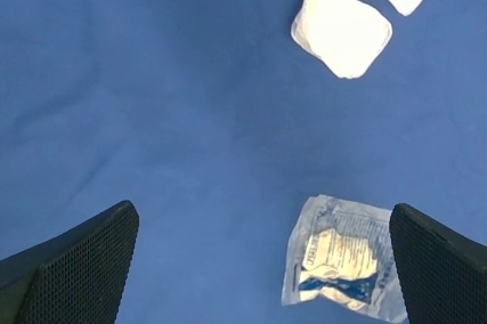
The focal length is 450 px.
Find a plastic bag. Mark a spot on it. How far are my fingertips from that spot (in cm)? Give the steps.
Where the fingertips would meet: pixel (263, 210), depth ~ 14.9 cm
Plastic bag: pixel (341, 260), depth ~ 39.1 cm
Forward = object depth - fingertip depth = 39.1 - 14.9 = 24.2 cm
Right of the fingertips ~ 6.7 cm
Down from the fingertips ~ 7.7 cm
Total distance = sqrt(forward**2 + right**2 + down**2) = sqrt(24.2**2 + 6.7**2 + 7.7**2) = 26.3 cm
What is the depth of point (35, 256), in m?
0.097
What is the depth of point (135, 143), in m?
0.366
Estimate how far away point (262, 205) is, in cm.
38.7
